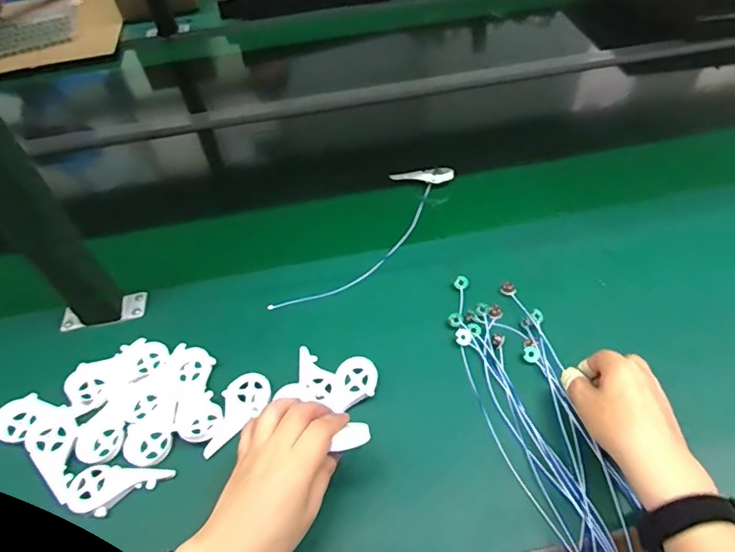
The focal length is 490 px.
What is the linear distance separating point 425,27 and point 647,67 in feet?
1.870

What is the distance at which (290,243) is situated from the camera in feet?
2.500

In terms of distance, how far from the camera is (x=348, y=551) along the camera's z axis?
43.1 centimetres

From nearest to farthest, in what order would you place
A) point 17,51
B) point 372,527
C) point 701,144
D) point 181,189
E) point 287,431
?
1. point 287,431
2. point 372,527
3. point 701,144
4. point 17,51
5. point 181,189

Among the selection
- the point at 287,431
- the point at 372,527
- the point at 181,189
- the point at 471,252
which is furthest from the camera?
the point at 181,189

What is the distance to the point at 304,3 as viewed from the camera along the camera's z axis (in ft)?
4.159

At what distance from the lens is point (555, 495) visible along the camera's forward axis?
1.441 ft

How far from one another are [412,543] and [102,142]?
33.30 inches

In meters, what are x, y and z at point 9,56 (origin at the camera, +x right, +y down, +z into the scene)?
(-0.798, -0.489, 1.113)

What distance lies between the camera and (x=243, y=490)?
14.55 inches

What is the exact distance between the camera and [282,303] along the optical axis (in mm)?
614

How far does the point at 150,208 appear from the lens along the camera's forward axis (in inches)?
53.42

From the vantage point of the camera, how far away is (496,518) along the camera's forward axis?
44.3 cm

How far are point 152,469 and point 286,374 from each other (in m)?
0.155

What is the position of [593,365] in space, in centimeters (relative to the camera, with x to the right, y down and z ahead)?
(21.6, 8.6, 46.7)

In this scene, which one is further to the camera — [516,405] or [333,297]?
[333,297]

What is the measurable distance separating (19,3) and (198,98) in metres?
0.470

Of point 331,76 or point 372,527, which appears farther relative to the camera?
point 331,76

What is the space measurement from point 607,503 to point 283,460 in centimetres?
29.2

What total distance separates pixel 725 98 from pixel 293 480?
1.978m

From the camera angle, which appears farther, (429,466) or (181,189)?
(181,189)

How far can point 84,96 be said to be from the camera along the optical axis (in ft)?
5.586

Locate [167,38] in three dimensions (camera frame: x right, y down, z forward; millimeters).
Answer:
(-489, -581, 1212)
